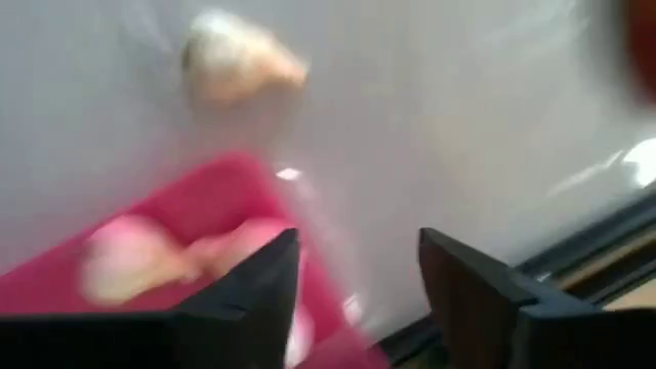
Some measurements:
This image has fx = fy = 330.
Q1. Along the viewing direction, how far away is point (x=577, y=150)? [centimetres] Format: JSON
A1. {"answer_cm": 26.9}

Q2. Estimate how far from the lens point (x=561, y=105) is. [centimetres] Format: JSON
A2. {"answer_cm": 25.5}

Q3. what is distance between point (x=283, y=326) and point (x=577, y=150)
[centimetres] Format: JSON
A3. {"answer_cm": 29.0}

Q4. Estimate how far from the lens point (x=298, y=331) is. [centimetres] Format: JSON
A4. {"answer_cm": 20.3}

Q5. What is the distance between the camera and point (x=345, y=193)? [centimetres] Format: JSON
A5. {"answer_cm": 23.7}

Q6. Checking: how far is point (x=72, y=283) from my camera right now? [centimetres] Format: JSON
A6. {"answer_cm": 21.4}

